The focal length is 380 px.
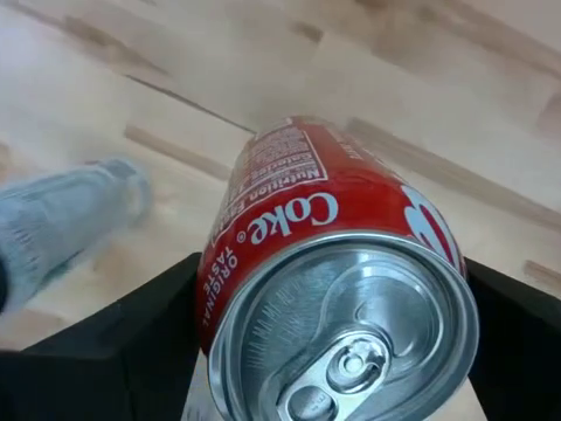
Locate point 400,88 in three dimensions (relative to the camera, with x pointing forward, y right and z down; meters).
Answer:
(0.274, 0.088, -0.090)

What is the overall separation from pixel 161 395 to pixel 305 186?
0.165ft

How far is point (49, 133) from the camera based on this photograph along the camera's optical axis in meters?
0.30

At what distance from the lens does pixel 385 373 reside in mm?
77

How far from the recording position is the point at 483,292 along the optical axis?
8.1 cm

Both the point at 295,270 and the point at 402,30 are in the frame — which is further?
the point at 402,30

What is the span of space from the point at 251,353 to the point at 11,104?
1.042 feet

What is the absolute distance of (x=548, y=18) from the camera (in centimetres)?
25.3

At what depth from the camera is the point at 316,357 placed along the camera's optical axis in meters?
0.08

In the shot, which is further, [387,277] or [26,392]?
[387,277]

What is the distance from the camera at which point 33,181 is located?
204mm

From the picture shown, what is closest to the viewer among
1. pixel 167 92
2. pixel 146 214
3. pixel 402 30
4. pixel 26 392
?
pixel 26 392

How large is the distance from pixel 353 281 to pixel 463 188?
255mm

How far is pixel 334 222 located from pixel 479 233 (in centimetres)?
27.3

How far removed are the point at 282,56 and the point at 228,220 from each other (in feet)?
0.72

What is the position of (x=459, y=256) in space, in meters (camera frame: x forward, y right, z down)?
(0.085, 0.041, 0.011)

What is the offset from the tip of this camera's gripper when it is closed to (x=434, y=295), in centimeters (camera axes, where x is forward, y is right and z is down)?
(-3.3, 1.6, 0.0)

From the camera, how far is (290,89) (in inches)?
11.02

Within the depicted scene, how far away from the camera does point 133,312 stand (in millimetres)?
72

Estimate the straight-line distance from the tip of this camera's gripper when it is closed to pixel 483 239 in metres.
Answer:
0.24

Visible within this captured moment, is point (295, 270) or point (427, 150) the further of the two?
point (427, 150)

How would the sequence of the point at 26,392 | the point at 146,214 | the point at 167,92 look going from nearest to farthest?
the point at 26,392 → the point at 167,92 → the point at 146,214

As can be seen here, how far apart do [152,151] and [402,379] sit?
0.27 m

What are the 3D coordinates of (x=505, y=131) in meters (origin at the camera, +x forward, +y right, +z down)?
(0.277, 0.169, -0.059)

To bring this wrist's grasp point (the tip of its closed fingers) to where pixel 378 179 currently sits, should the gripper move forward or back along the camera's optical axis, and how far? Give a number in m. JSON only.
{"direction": "back", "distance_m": 0.025}

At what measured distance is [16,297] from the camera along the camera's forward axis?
164mm

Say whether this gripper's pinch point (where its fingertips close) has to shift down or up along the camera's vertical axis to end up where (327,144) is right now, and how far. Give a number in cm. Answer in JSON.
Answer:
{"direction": "up", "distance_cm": 3.7}
